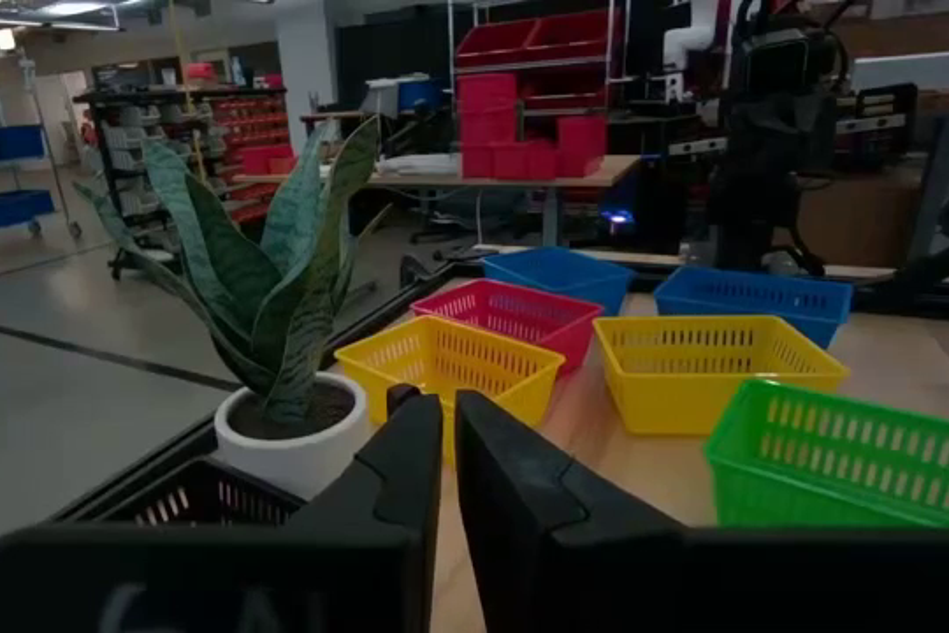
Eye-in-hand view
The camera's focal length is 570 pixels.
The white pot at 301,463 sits 21.7 cm from the gripper's fingertips.
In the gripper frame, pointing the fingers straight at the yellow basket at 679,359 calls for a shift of 22.8 cm to the right and 14.5 cm down.
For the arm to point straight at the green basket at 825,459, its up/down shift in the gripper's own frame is 15.6 cm down.
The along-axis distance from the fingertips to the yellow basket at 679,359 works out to 35.9 cm.
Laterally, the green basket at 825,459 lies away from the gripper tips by 26.5 cm to the right.
